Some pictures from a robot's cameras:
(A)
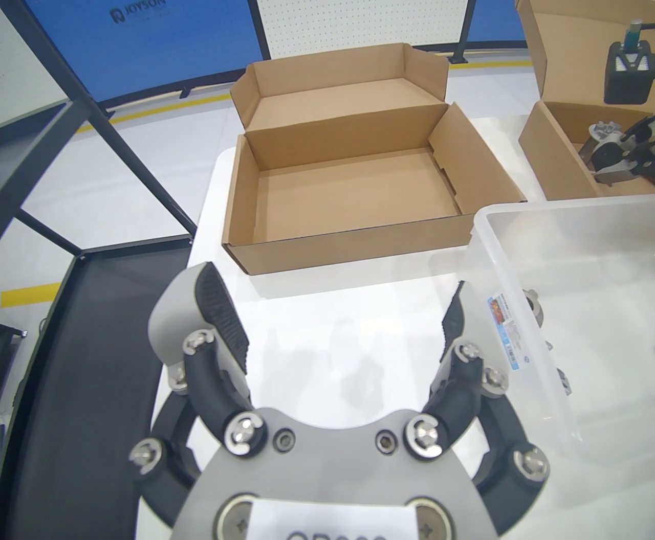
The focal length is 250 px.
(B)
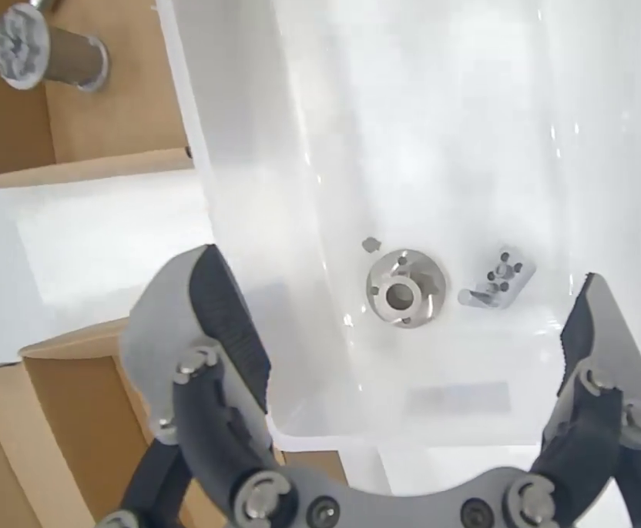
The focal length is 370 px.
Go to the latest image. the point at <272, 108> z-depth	257 mm
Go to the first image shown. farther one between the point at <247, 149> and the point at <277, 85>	the point at <277, 85>
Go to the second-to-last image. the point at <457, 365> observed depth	83 mm
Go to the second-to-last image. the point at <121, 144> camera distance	385 mm
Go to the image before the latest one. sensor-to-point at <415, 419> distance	61 mm
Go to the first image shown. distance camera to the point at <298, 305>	289 mm
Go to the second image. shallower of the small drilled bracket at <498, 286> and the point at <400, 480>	the small drilled bracket at <498, 286>
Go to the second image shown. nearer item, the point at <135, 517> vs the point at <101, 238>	the point at <135, 517>
